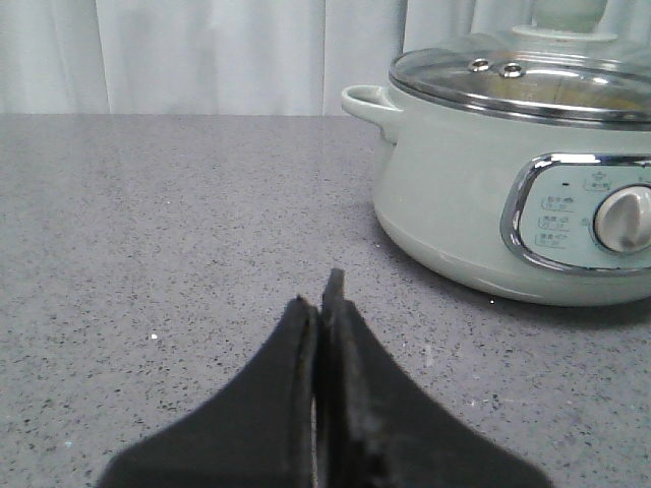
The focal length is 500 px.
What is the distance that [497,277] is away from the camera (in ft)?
1.038

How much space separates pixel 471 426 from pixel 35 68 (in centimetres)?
73.9

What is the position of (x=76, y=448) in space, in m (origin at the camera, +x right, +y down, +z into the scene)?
(-0.117, 0.107, 0.236)

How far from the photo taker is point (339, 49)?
729 mm

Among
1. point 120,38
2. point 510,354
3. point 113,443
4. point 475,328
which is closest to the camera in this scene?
point 113,443

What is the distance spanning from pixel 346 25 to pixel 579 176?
1.704 ft

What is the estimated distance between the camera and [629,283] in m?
0.303

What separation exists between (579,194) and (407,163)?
0.356 ft

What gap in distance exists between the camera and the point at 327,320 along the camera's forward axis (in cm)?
11.8

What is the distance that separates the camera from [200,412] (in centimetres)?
7.0

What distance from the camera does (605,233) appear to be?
279 mm

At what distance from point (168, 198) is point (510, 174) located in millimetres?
328

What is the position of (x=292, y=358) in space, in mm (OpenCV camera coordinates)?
(-6, 25, 90)

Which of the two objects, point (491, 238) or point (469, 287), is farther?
point (469, 287)

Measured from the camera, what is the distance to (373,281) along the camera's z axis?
366 mm

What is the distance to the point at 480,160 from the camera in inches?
11.68

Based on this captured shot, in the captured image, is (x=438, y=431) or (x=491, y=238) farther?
(x=491, y=238)

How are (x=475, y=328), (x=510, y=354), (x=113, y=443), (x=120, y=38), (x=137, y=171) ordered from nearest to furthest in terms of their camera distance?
(x=113, y=443) < (x=510, y=354) < (x=475, y=328) < (x=137, y=171) < (x=120, y=38)

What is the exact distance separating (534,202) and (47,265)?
0.342m

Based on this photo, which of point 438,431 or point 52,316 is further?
point 52,316

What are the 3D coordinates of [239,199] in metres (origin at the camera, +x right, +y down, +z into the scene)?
(-0.085, -0.021, 0.489)

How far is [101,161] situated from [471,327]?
1.494 ft

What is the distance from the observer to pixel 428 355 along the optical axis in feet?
0.974
